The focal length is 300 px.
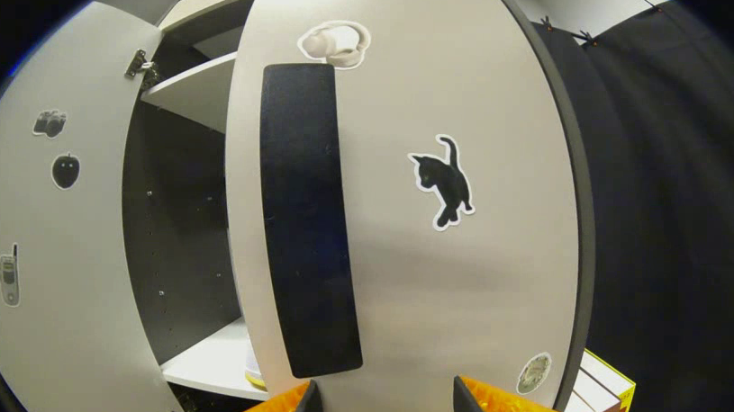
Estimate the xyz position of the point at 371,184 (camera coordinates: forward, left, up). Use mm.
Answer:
(150, -2, 13)

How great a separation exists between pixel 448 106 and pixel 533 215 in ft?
0.325

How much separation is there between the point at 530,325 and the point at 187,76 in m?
0.503

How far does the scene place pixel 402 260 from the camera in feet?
0.490

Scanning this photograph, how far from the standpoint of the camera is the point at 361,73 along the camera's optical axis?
15.5 centimetres

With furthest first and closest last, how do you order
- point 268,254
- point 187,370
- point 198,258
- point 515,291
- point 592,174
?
point 592,174, point 198,258, point 187,370, point 515,291, point 268,254

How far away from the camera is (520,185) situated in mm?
171

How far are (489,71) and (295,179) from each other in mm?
164

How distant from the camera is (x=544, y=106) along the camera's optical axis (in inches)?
7.34

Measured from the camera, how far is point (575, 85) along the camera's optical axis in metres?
0.674

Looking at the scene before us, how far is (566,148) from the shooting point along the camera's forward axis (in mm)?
186

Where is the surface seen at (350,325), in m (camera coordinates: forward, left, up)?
(0.138, 0.009, -0.071)

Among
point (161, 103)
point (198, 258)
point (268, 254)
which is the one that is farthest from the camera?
point (198, 258)

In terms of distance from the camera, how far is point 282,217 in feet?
0.444

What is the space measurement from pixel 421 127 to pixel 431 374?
0.172 m

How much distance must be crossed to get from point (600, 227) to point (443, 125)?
2.411 feet

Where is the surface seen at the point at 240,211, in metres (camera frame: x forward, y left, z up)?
(0.131, 0.062, -0.001)

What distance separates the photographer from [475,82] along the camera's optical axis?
17.2 centimetres

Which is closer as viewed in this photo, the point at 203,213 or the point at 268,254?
the point at 268,254

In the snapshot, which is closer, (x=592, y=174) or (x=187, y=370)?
(x=187, y=370)

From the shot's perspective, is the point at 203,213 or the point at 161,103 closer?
the point at 161,103

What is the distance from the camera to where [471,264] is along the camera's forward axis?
158 mm

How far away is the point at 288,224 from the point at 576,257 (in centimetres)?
21.0
